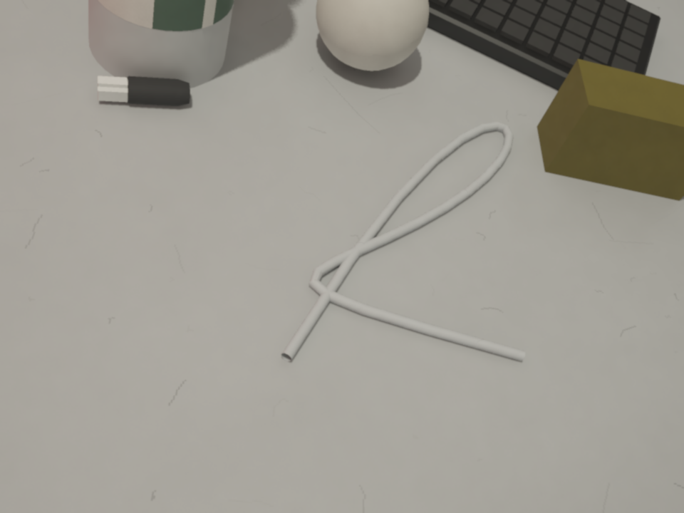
[request] How far is the plug @ (144,90) away from the block @ (616,130)? Use millimetres. Tell me briefly.
[reply] 259 millimetres
[request] How far off is the block @ (616,130) from whoever took this picture? Use millimetres. Tell me briefly.
[reply] Estimated at 435 millimetres.
[request] Say how far the spot at (431,21) is from the spot at (605,237). Use millimetres. Tell me briefly.
[reply] I get 188 millimetres.
[request] 190 millimetres: is the plug @ (144,90) farther than that from the camera? Answer yes or no.
[reply] Yes
[request] Which of these is closer to the viewer: the spot at (431,21) or the spot at (128,275)? Tell me briefly.
[reply] Closer: the spot at (128,275)
[request] What's the 3D distance the spot at (128,275) to the spot at (174,97)? Use millimetres. Tell me briefly.
[reply] About 112 millimetres, straight-line.
[request] The spot at (643,390) to the spot at (669,427), how far? Use millimetres. Tell me briefly.
[reply] 20 millimetres or so.
[request] Could you check which is nearer to the camera, the spot at (669,427) or the spot at (605,237)? Tell me briefly.
[reply] The spot at (669,427).
